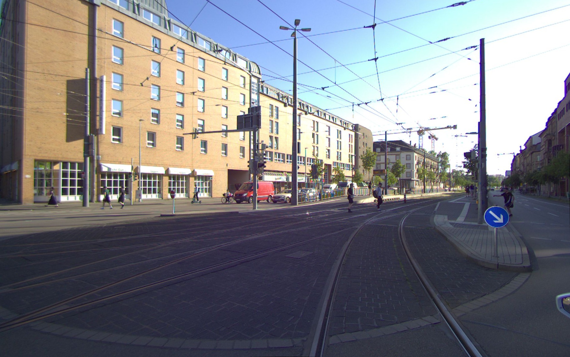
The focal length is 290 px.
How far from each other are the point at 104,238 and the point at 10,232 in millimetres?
3603

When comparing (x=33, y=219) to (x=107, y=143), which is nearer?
(x=33, y=219)

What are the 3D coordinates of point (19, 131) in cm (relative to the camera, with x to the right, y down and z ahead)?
(-2414, -427, 2634)

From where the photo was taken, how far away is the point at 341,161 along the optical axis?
3123 inches

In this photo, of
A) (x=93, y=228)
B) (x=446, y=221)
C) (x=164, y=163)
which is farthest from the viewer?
(x=164, y=163)

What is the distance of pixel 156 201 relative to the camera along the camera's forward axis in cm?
3168

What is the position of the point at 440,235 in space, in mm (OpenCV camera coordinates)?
(4686, 1614, 8932)

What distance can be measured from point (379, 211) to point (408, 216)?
3419 mm

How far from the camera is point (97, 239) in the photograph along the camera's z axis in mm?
8475

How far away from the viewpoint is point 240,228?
10845 mm

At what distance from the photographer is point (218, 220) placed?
13266 millimetres

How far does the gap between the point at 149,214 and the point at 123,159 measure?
775 inches

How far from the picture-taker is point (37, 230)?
10.1m

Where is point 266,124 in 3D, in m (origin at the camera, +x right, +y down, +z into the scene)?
(-3.77, -9.70, 52.64)

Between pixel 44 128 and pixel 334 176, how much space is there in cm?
4931

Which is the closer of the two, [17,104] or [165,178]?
[17,104]

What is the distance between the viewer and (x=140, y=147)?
1327 inches

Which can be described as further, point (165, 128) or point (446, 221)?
point (165, 128)

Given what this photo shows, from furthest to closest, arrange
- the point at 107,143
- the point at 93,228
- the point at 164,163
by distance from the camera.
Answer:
1. the point at 164,163
2. the point at 107,143
3. the point at 93,228

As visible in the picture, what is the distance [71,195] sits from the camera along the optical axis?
2838 cm

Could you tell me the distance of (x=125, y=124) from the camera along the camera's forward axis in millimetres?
32307

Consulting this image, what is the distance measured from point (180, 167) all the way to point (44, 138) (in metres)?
14.3

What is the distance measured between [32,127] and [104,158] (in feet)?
20.5
